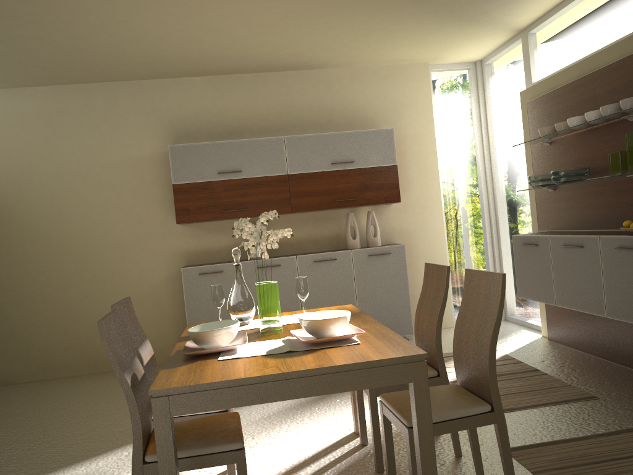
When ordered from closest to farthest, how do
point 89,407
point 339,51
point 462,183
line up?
1. point 89,407
2. point 339,51
3. point 462,183

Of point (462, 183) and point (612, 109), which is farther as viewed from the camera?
point (462, 183)

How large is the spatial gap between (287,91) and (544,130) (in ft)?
8.88

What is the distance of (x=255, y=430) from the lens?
11.8ft

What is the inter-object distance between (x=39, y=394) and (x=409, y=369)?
4.35m

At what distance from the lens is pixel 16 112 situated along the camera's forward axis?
219 inches

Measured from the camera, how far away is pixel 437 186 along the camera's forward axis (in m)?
6.16

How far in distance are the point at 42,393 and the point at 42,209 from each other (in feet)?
5.97

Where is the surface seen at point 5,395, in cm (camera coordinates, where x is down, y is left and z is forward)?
(149, 293, 517)

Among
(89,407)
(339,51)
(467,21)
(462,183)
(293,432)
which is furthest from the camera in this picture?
(462,183)

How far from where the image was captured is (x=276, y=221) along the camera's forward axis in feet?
19.4

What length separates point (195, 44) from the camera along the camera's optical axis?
4827 mm

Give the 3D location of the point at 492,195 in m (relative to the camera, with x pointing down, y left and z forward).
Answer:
(-0.49, -2.03, 6.31)

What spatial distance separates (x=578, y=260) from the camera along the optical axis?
4.02 meters

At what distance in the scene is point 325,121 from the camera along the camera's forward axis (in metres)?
5.99

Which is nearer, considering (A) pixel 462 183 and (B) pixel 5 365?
(B) pixel 5 365

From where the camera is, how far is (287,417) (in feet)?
12.4

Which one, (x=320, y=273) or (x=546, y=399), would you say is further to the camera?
(x=320, y=273)

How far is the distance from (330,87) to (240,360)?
438cm

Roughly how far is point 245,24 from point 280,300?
264 centimetres

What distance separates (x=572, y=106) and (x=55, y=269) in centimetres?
509

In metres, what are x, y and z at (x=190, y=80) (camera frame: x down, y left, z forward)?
(-1.66, 1.34, 5.79)

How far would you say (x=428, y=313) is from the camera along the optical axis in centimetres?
302
